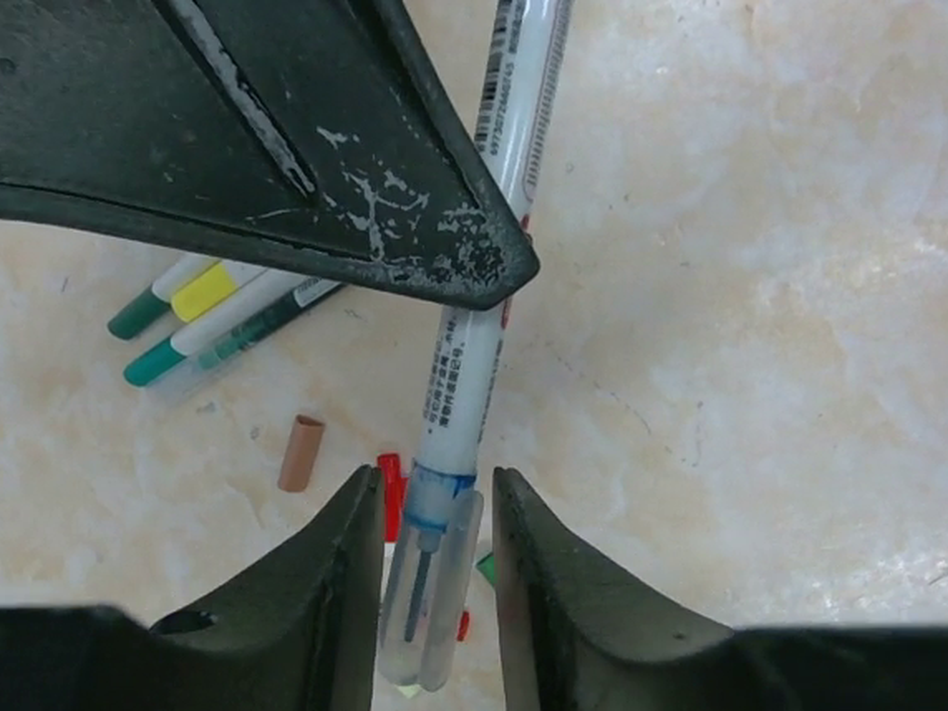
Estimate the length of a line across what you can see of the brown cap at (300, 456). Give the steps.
Physical size ≈ 3.2 cm
Endpoints: (290, 492), (311, 418)
Size in pixels = √((311 - 290)² + (492 - 418)²) = 77 px
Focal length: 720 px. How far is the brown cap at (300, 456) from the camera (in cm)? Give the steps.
Depth = focal length × physical size / size in pixels = 720 × 3.2 / 77 = 29.9 cm
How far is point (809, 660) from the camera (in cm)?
3.3
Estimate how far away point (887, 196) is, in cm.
22.3
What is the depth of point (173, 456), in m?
0.319
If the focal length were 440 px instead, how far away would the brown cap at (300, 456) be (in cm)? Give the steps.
Depth = focal length × physical size / size in pixels = 440 × 3.2 / 77 = 18.3 cm
